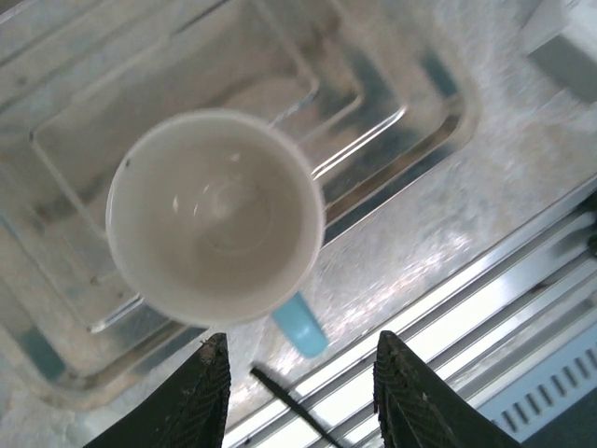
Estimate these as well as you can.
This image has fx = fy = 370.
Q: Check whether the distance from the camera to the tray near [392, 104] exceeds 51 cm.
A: No.
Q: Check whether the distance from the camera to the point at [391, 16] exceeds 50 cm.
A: No.
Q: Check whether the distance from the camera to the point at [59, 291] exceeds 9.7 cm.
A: Yes.
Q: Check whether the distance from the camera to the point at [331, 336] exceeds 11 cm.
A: Yes.
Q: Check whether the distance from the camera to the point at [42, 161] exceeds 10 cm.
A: Yes.
